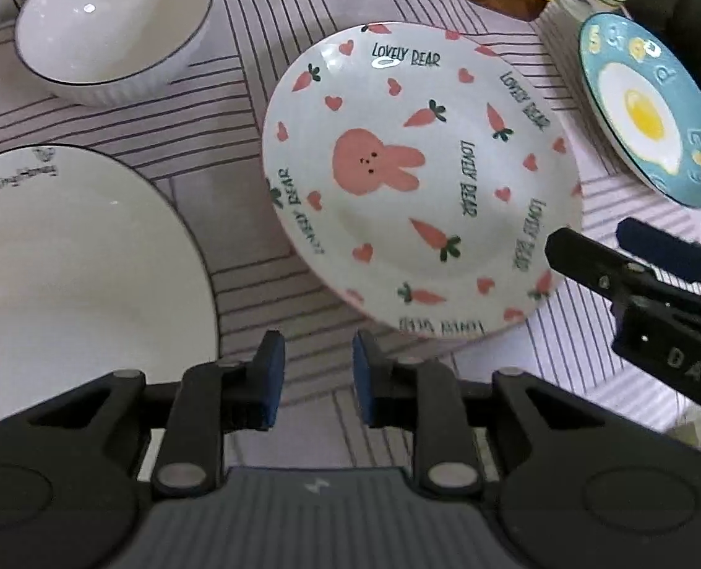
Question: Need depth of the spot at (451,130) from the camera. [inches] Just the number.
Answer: 11.0

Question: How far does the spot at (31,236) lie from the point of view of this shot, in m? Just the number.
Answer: 0.210

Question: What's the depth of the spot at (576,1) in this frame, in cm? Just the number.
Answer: 33.9

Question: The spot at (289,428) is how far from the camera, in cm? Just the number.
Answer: 22.5

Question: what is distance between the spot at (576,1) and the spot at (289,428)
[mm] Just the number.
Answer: 431

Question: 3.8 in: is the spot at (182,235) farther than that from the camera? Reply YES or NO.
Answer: YES

